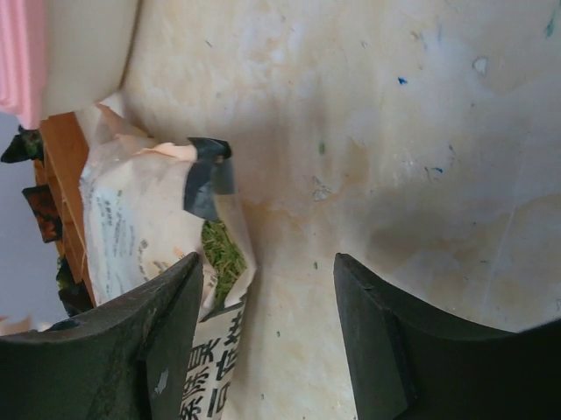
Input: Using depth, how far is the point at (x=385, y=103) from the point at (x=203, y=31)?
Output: A straight line from the point at (x=385, y=103) to the point at (x=203, y=31) would be 135 mm long.
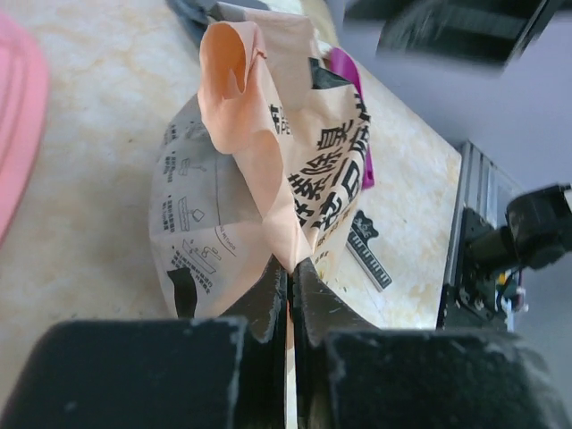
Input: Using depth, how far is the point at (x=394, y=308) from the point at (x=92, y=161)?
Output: A straight line from the point at (x=394, y=308) to the point at (x=92, y=161) would be 355 mm long.
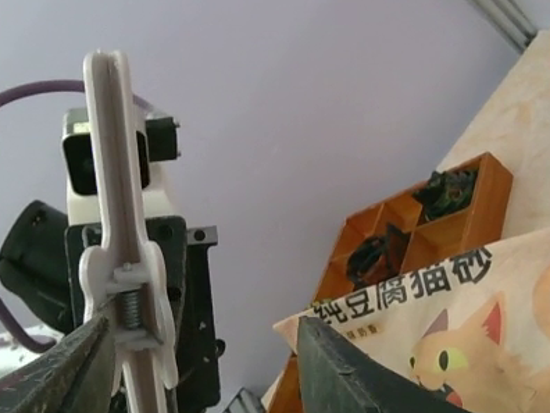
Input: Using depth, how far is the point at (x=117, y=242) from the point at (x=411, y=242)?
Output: A straight line from the point at (x=117, y=242) to the point at (x=411, y=242) would be 551 mm long.
